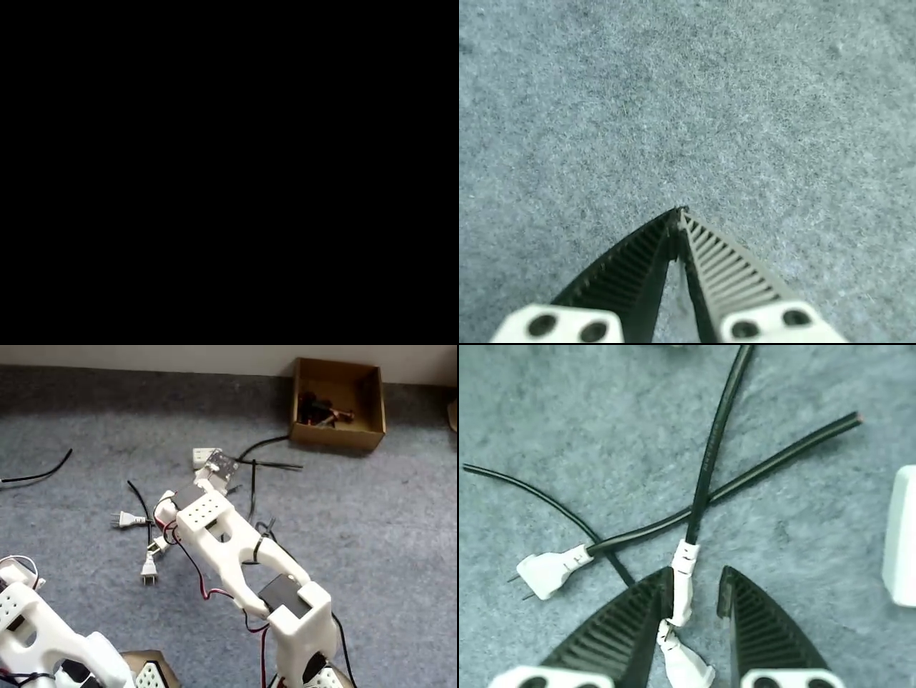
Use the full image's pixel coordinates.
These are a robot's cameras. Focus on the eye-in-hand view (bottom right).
Judging by eye, the socket seen at (903, 538) is 107 millimetres from the camera.
Of the point at (761, 361) and the point at (516, 659), the one with the larger depth is the point at (516, 659).
Relative to the camera, the point at (617, 619) sits at a depth of 96 millimetres.
The point at (548, 590) is at a depth of 167 millimetres.
Seen from the camera, the point at (571, 491) lies at a depth of 160 millimetres.
The point at (548, 590) and the socket seen at (903, 538) are 160 millimetres apart.
Measured from the camera, the point at (625, 488) is 151 millimetres away.
From the viewpoint of this photo, the point at (587, 536) is 164 millimetres away.
